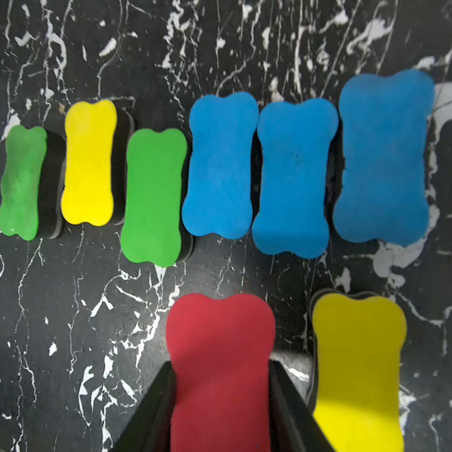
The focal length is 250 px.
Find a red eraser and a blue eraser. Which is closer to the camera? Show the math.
Red eraser: at (220, 333), depth: about 8.4 cm
Blue eraser: at (295, 129), depth: about 12.5 cm
Comparison: 8.4 < 12.5
Closer to the camera: red eraser
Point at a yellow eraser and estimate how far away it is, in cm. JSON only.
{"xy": [87, 200], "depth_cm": 15.8}
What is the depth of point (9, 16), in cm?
20.4
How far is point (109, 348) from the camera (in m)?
0.175
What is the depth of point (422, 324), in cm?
12.6
